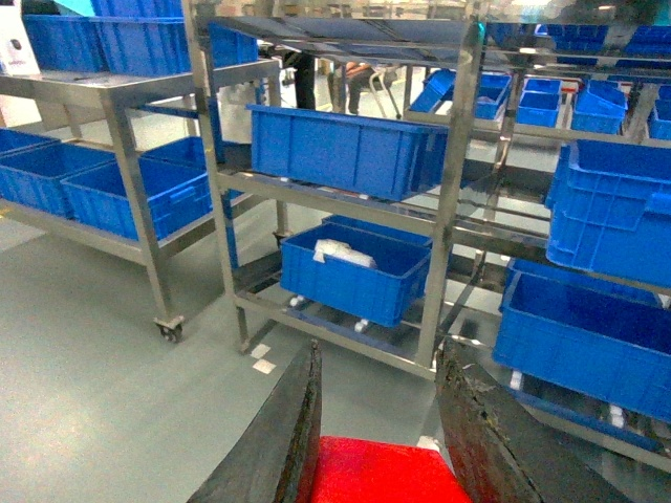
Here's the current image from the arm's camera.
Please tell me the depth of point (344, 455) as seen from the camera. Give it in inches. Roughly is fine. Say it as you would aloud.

four inches

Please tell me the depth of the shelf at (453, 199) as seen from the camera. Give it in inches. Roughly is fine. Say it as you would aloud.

thirty-four inches

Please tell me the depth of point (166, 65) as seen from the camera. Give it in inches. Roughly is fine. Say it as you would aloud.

fifty-two inches

